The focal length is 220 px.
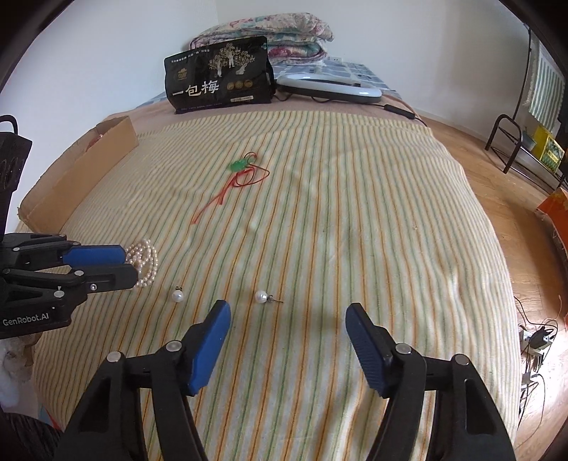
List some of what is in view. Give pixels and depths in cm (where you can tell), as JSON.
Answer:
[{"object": "black printed bag", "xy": [219, 76], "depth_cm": 32.8}, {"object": "cardboard box", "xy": [89, 170]}, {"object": "striped blanket", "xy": [354, 212], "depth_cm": 18.1}, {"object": "ring light", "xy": [329, 89]}]

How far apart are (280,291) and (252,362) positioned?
50mm

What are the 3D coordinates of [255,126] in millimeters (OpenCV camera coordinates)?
(-44, -179, 288)

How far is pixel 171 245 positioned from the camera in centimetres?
17.0

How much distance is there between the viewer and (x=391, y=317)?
0.126 metres

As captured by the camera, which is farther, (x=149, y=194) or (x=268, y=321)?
(x=149, y=194)

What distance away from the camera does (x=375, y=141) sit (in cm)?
25.1

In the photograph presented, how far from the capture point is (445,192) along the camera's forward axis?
19.7 cm

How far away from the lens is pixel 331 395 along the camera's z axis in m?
0.102

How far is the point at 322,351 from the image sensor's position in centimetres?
11.8

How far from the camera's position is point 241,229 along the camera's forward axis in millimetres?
175

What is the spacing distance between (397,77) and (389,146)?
152.0cm

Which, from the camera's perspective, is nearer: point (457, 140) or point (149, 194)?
point (149, 194)

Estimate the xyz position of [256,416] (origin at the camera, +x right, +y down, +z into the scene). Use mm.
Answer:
(-17, 97, 96)

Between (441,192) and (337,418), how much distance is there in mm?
240

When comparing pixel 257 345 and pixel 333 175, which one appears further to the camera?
pixel 333 175

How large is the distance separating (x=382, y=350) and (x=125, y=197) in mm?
292

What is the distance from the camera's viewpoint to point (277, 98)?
1.220ft
